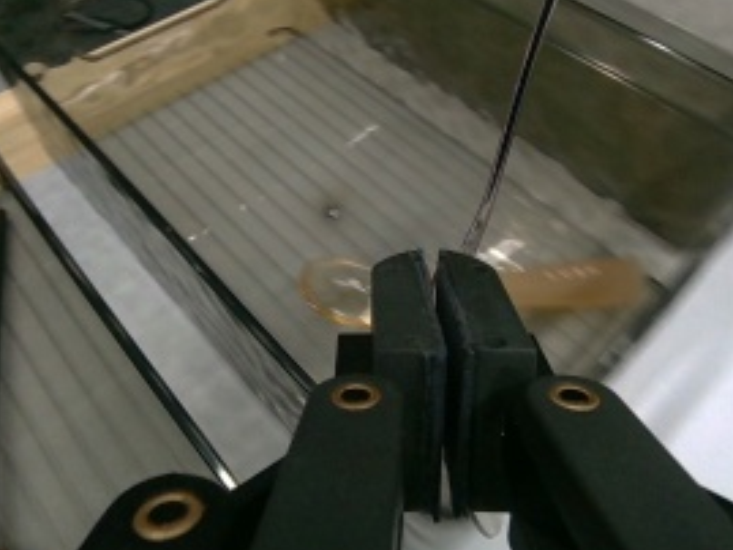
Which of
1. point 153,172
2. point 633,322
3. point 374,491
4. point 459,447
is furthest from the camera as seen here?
point 153,172

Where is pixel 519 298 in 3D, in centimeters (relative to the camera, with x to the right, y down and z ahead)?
(5.9, 0.9, 22.6)

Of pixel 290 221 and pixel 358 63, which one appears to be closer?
pixel 290 221

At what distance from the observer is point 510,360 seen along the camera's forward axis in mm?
77

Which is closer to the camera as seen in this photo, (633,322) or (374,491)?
(374,491)

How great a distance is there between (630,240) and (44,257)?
0.25 meters

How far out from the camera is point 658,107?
0.20 metres

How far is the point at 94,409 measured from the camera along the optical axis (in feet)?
0.69

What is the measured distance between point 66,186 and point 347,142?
13.1 cm

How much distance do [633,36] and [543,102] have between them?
4.2 cm

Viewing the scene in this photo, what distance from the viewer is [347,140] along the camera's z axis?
0.29 meters

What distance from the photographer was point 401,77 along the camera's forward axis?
0.30m

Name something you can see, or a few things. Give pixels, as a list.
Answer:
- thin dark utensil (527, 72)

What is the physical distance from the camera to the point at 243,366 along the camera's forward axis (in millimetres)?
209

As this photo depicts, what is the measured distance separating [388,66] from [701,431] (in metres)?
0.22

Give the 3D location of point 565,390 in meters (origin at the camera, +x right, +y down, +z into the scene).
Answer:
(0.024, 0.014, 0.072)

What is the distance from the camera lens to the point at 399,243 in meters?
0.25

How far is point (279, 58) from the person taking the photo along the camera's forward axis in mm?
323
